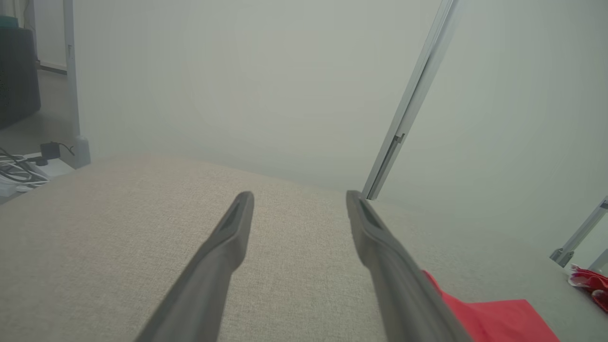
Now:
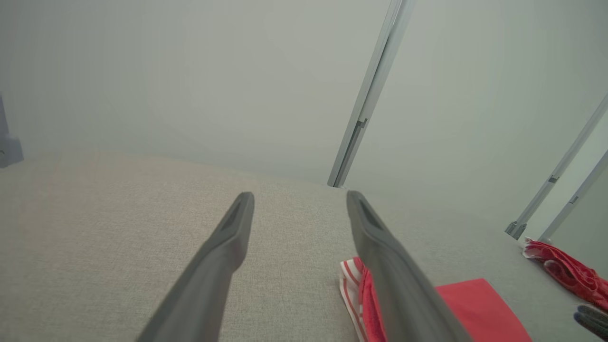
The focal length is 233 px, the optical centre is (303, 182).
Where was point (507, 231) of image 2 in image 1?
[552, 257]
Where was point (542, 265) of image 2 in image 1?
[590, 295]
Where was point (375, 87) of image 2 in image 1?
[414, 102]
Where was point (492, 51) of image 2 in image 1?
[540, 69]
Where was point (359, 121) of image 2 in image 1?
[396, 136]
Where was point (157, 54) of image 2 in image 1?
[213, 69]
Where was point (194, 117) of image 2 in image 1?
[240, 126]
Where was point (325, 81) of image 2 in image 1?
[365, 96]
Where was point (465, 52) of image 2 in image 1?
[510, 69]
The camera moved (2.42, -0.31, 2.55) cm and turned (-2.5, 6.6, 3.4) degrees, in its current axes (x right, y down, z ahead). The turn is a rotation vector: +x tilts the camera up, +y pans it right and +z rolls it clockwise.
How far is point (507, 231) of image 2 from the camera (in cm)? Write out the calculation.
Match in image 1: (552, 257)
Lens distortion: too large to triangulate
Depth by eye ≈ 111.0 cm
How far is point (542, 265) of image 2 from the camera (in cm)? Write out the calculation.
Match in image 1: (590, 295)
Lens distortion: too large to triangulate
Depth by eye ≈ 44.6 cm
